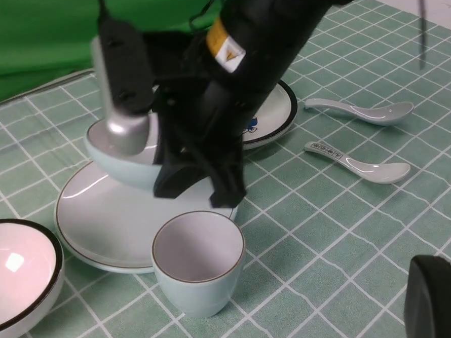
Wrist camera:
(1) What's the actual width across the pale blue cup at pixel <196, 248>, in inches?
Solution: 3 in
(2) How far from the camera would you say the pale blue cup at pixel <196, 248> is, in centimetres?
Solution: 40 cm
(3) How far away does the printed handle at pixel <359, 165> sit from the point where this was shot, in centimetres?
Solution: 54 cm
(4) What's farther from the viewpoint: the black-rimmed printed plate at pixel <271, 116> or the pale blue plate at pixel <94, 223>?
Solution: the black-rimmed printed plate
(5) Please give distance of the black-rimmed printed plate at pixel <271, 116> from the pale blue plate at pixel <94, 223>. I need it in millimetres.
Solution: 262 mm
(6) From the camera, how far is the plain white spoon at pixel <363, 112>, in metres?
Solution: 0.62 m
